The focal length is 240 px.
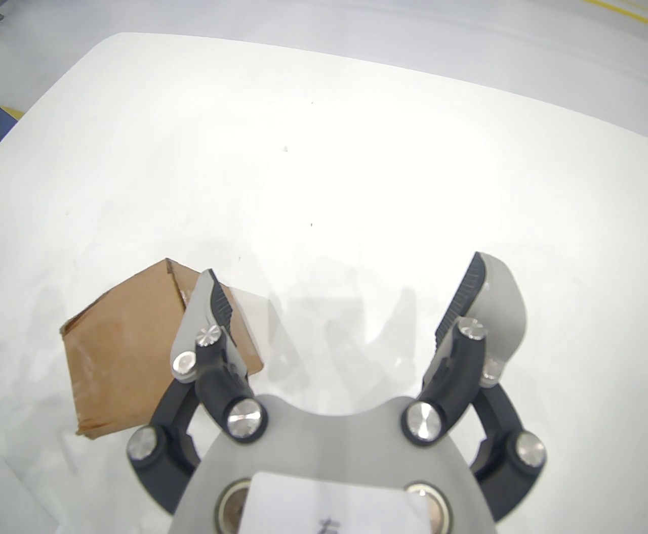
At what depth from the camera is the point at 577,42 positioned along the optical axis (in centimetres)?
138.1

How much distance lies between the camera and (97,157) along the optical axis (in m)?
0.301

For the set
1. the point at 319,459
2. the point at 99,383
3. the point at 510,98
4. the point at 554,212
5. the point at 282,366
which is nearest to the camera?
the point at 319,459

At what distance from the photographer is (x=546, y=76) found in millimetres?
1265

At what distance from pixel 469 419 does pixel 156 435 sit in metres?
0.200

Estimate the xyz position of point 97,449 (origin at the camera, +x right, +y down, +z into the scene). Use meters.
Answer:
(-0.193, 0.169, 0.176)

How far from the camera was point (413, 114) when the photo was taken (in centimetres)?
28.6

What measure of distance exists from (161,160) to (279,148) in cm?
14.9

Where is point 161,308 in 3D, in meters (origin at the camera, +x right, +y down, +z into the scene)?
(-0.086, 0.031, 0.122)

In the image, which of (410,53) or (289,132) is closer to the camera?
(289,132)

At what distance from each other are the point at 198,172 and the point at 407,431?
308 mm

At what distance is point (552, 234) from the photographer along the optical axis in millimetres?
218

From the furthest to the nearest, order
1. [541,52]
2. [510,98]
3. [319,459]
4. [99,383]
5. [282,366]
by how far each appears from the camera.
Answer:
[541,52] → [510,98] → [282,366] → [99,383] → [319,459]

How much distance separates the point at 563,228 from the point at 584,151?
4.40 inches

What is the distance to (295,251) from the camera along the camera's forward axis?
0.755 ft

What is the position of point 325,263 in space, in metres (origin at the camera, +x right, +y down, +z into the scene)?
(-0.001, 0.012, 0.224)

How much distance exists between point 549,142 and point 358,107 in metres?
0.218

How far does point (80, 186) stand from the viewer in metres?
0.285

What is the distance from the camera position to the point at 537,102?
28.1 centimetres

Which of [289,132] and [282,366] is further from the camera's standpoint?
[289,132]

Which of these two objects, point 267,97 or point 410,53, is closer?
point 267,97

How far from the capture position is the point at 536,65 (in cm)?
130.7
